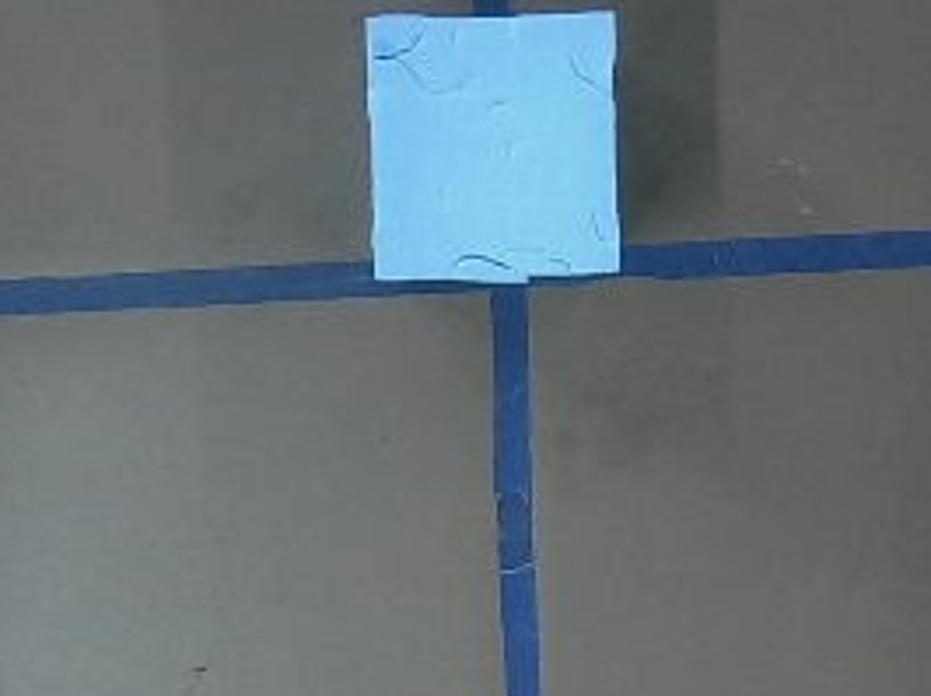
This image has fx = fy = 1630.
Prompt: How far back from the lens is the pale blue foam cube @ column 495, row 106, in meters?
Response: 0.381 m

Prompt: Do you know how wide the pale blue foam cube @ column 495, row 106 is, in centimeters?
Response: 5.7 cm

